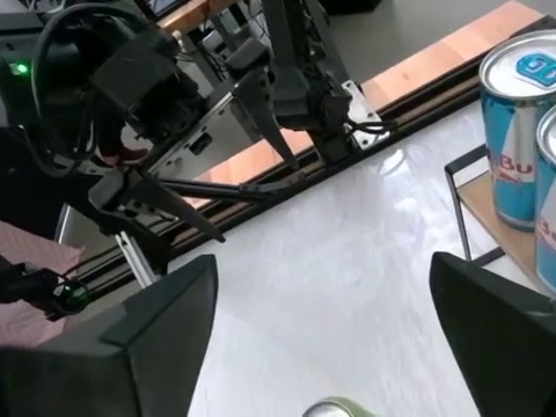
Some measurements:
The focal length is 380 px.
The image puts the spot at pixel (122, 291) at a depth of 73.4 cm.
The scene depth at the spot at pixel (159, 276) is 68.3 cm.
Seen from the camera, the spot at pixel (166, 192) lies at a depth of 30.3 cm.
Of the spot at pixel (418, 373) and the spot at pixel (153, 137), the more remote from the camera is the spot at pixel (418, 373).
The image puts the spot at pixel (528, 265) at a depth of 26.1 cm.
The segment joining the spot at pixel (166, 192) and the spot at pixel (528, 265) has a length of 27.8 cm.
